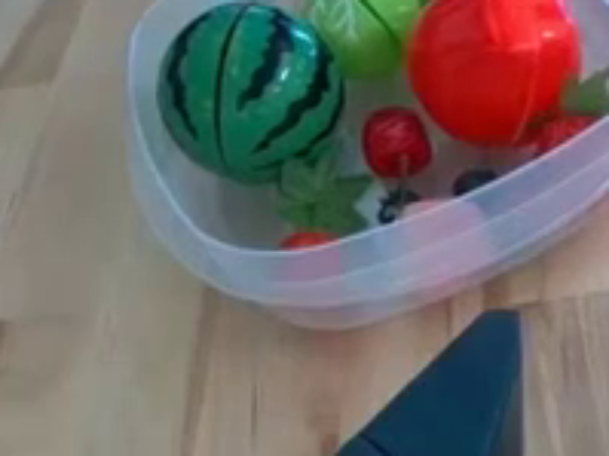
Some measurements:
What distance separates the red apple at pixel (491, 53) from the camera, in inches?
Around 11.7 in.
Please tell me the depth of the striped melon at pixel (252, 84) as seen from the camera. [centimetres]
It's about 31.1 cm away.
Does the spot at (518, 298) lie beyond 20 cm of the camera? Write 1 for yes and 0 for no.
1
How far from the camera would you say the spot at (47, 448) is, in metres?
It's about 0.315 m away.
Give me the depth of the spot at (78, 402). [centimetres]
Maybe 32.4 cm.
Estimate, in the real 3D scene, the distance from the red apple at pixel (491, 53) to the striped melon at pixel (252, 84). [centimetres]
The distance is about 7.3 cm.
